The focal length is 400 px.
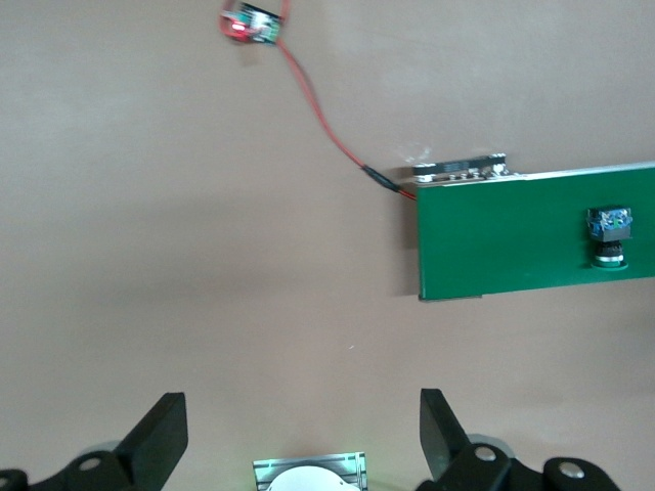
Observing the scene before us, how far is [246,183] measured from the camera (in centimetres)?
53.9

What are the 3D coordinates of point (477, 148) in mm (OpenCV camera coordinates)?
(197, -136, 530)

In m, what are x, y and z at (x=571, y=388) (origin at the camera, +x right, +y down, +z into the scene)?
(0.399, 0.229, 0.651)

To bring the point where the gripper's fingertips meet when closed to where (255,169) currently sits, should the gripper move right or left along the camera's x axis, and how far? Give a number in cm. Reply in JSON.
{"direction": "left", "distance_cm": 9.1}

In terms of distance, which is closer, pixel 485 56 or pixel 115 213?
pixel 485 56

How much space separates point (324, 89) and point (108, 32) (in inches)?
10.67

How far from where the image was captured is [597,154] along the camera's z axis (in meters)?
0.54

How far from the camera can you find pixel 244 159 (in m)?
0.53

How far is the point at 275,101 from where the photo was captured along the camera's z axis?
1.666 ft

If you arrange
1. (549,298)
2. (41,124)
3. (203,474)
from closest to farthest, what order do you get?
(41,124), (549,298), (203,474)

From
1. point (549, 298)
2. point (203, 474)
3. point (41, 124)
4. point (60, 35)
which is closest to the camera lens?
point (60, 35)

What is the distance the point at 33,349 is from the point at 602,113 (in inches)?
35.02

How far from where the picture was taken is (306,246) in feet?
1.86

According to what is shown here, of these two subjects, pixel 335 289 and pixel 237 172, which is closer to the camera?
pixel 237 172

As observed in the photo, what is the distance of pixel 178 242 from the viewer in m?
0.56

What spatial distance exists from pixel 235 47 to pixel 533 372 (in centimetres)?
65.3

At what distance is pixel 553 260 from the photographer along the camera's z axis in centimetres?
50.5

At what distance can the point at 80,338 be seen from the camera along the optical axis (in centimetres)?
60.5

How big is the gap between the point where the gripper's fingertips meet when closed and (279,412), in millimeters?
537

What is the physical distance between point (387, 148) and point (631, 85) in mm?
324

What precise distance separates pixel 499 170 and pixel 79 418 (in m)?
0.75

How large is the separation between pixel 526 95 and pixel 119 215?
22.46 inches

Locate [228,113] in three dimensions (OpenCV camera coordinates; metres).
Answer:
(-0.132, -0.177, 0.511)

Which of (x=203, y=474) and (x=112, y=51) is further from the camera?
(x=203, y=474)

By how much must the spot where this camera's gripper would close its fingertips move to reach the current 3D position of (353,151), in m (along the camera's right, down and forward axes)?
(0.041, -0.193, 0.364)

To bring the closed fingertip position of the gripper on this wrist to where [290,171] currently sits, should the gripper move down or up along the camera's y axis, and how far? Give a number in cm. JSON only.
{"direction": "up", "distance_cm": 16.8}

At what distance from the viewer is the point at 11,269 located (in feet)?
1.87
